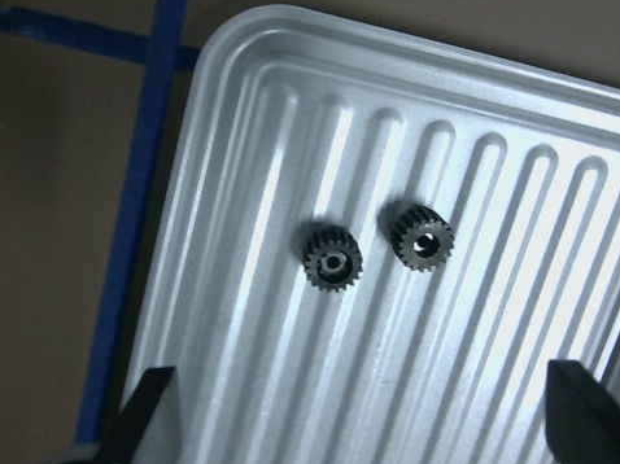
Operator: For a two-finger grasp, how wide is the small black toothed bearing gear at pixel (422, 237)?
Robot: 24 mm
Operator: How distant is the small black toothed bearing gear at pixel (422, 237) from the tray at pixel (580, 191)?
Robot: 65 mm
